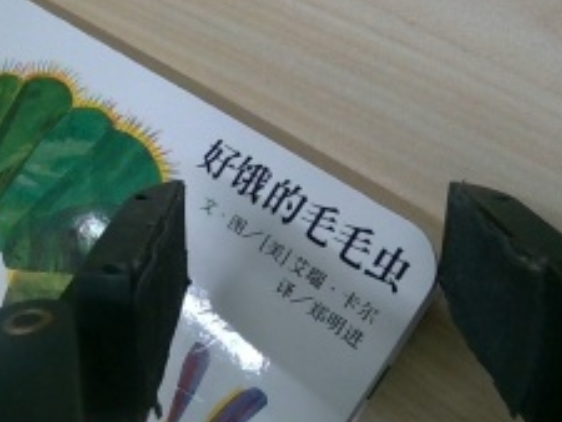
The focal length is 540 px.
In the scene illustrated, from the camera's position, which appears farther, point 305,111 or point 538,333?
point 305,111

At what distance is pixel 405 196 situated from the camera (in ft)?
0.43

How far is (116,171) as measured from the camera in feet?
0.51

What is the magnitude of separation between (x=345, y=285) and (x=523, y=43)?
71mm

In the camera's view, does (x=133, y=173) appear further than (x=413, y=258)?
Yes

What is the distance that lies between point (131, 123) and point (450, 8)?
0.304ft

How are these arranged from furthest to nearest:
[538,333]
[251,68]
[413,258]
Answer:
1. [251,68]
2. [413,258]
3. [538,333]

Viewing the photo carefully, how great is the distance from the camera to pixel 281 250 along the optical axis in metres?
0.14

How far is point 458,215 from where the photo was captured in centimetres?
9.2

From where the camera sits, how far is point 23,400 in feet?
0.18

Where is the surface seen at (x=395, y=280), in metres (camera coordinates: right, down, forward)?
(0.026, 0.016, 0.126)

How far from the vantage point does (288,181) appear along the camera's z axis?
0.14 meters

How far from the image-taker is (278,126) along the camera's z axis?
144mm

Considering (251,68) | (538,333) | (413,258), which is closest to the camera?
(538,333)

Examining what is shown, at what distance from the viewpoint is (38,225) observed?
16.1 cm

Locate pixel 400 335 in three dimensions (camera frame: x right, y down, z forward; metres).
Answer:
(0.027, 0.028, 0.124)

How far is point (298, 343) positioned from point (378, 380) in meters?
0.02

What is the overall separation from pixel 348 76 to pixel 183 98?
0.05 m

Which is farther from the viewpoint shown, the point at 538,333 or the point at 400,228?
the point at 400,228

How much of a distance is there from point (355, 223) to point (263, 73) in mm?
49

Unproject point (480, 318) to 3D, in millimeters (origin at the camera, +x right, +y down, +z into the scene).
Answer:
(31, 17, 86)

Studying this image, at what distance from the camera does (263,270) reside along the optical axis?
0.450 feet

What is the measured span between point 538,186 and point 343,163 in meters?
0.04
